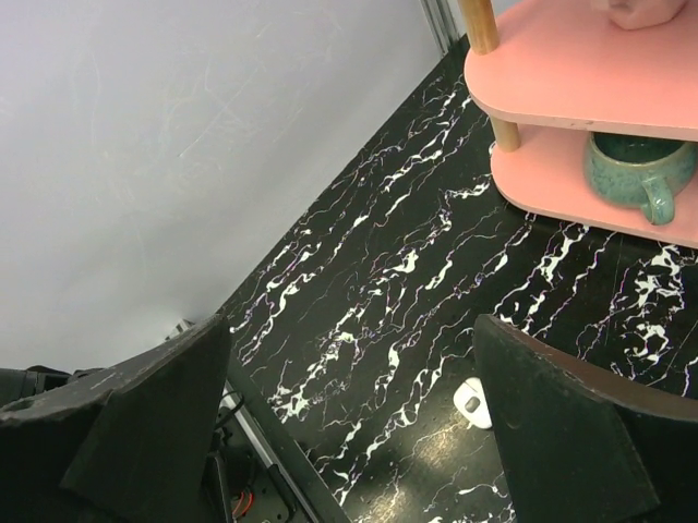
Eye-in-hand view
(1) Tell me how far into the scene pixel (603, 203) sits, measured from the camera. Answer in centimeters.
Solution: It's 49.8cm away.
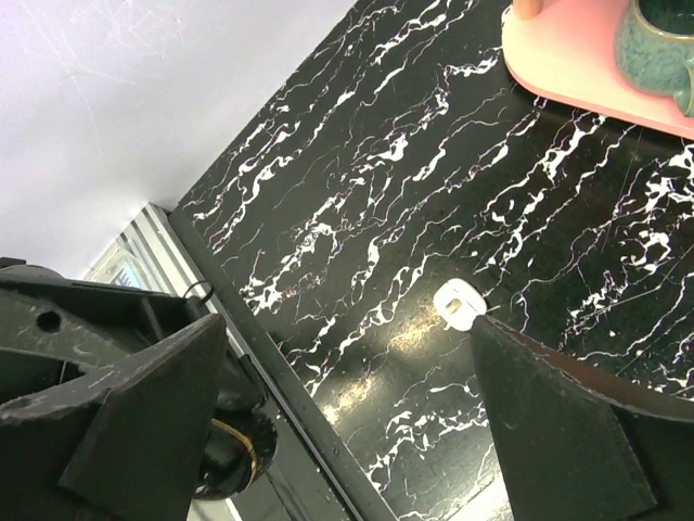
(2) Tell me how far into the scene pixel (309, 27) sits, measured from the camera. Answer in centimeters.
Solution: It's 66.2cm away.
